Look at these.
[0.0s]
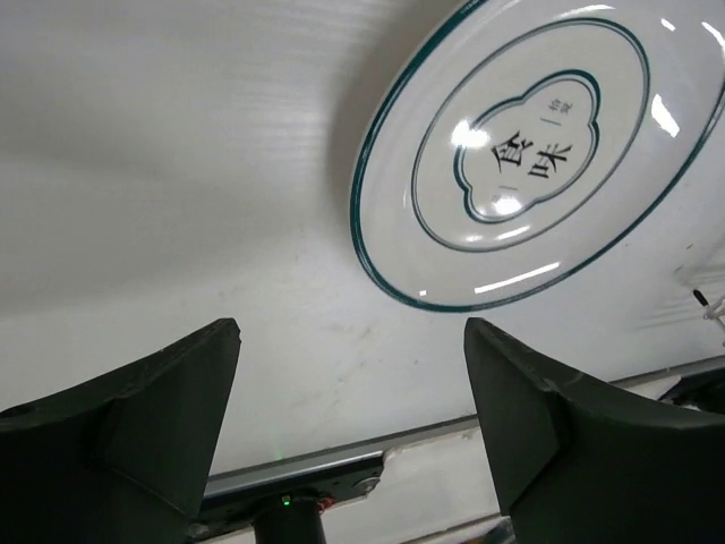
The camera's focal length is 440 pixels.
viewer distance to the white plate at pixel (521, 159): 203 millimetres.
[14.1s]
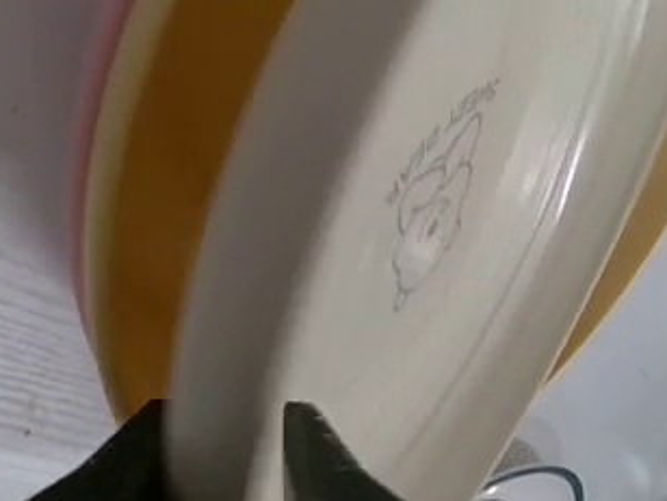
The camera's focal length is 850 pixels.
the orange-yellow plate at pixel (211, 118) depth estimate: 141 millimetres.
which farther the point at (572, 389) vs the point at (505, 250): The point at (572, 389).
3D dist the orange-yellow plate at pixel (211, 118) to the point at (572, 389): 261 millimetres.
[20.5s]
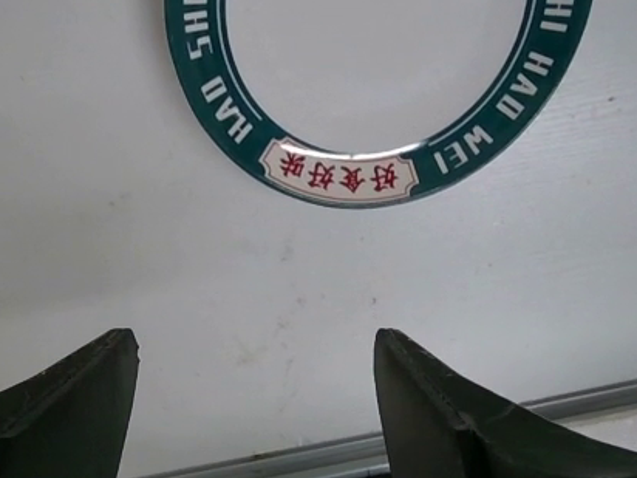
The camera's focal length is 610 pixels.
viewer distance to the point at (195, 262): 326 millimetres.
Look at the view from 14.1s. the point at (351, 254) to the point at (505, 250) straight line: 62 millimetres.
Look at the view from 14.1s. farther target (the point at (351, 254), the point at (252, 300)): The point at (351, 254).
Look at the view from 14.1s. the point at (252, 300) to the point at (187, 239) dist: 49 millimetres.
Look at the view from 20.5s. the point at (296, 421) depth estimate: 404 millimetres.
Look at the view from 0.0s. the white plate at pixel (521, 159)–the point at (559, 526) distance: 163 millimetres.
